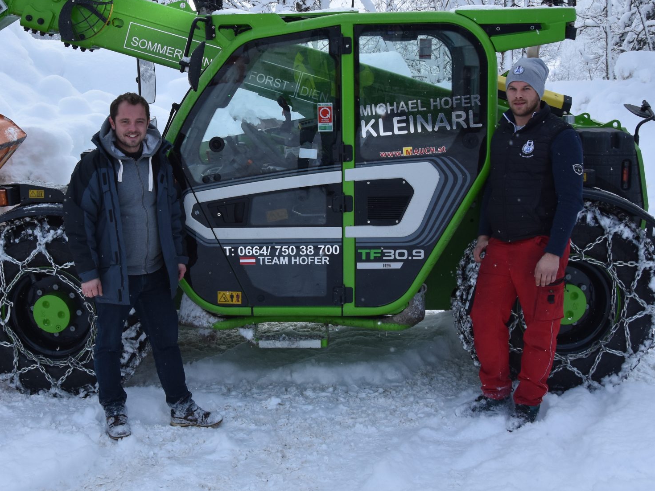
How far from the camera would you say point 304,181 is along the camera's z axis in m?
4.03

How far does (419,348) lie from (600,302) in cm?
114

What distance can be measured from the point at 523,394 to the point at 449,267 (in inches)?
33.2

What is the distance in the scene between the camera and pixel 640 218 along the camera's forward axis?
14.2 ft

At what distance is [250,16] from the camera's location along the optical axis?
161 inches

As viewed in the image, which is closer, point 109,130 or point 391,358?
point 109,130

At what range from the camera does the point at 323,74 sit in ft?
13.1

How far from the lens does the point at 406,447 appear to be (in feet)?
12.4

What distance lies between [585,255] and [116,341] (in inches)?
98.7

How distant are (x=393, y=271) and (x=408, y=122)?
31.2 inches

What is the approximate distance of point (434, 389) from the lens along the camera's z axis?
14.8 ft

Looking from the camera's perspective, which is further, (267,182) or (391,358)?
(391,358)

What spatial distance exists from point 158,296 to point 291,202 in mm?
862

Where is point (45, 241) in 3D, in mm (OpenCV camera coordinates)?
(-1566, -20, 4131)

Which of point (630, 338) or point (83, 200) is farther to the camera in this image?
point (630, 338)

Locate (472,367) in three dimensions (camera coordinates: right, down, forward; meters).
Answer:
(0.88, 0.74, 4.87)

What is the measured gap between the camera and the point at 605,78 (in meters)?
16.3

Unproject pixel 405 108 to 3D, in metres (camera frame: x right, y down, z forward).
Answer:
(0.40, -0.71, 4.03)

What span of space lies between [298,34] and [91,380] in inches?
87.6

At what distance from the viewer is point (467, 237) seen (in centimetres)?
442

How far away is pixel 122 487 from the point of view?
11.0ft
